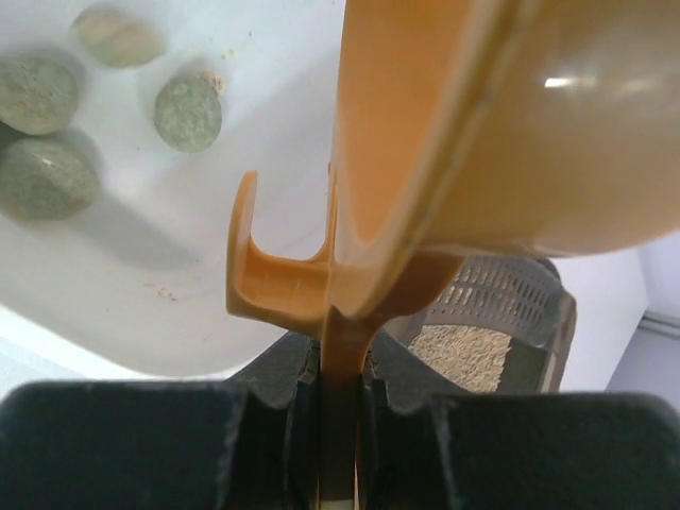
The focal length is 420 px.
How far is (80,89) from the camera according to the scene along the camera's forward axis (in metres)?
0.184

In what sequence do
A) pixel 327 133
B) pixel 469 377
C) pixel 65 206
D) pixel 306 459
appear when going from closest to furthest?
pixel 306 459 < pixel 65 206 < pixel 327 133 < pixel 469 377

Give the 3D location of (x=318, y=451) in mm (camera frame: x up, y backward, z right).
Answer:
(-47, -100, -6)

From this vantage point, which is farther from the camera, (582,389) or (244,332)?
(582,389)

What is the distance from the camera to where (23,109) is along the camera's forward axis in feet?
0.526

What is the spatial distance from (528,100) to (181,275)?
0.692 ft

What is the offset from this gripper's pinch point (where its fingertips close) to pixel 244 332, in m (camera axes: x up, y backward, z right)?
(-0.019, -0.043, -0.044)

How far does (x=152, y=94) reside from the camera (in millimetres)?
202

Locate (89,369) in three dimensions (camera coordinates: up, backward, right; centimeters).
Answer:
(-3.9, -13.8, -8.5)

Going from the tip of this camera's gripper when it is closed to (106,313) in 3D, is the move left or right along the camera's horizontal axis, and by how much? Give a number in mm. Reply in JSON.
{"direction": "left", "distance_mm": 99}

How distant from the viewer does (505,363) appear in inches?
16.94

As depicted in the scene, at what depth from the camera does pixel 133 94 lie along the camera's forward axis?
197 millimetres

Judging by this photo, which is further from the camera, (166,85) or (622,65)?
(166,85)

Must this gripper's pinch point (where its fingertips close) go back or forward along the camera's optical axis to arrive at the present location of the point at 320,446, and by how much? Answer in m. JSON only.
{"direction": "back", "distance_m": 0.052}

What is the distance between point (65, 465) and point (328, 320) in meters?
0.058

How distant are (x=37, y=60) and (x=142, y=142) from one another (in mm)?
51

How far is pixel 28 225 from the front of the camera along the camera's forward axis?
17.3 cm

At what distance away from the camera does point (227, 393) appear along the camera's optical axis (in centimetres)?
3.8

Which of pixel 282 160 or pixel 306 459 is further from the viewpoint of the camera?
pixel 282 160

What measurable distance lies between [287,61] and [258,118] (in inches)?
1.52

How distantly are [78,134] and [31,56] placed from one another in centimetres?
3.4

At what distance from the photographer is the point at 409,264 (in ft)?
0.209

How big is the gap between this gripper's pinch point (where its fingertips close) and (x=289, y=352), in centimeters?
4.8

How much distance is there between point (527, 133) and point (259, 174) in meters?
0.211

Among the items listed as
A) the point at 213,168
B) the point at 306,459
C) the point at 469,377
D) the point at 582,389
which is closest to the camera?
the point at 306,459

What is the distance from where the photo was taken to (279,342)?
0.111 m

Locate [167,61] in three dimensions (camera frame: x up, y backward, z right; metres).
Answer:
(0.096, -0.203, -0.087)
